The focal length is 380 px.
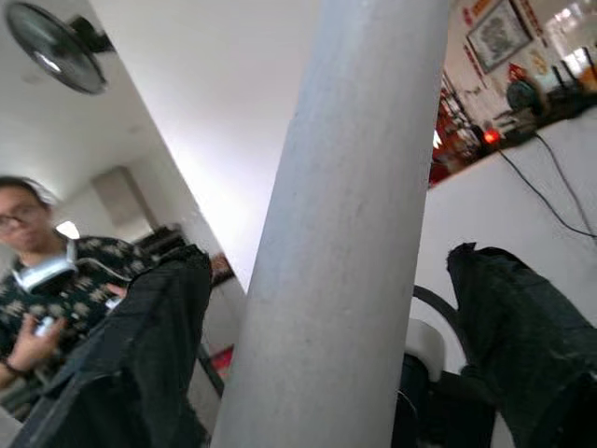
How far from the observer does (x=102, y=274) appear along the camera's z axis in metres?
1.039

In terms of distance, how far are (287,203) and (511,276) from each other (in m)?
0.050

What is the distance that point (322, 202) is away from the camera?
3.19 inches

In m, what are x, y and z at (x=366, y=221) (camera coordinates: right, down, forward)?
(0.014, 0.000, 0.078)

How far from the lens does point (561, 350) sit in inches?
2.41

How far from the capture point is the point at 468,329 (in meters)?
0.092

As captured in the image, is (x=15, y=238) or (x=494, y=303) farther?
(x=15, y=238)

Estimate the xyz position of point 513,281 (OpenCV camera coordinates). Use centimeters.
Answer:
(4.4, 1.2, 7.7)

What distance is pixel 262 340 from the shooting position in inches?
3.01

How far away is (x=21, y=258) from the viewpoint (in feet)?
3.261

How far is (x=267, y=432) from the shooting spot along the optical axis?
70mm

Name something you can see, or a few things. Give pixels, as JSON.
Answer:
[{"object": "person", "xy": [37, 281]}]

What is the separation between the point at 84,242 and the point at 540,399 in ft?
3.883

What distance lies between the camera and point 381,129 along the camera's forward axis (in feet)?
0.275

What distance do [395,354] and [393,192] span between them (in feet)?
0.111

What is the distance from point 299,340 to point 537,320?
0.043 meters

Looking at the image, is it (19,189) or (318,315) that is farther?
(19,189)
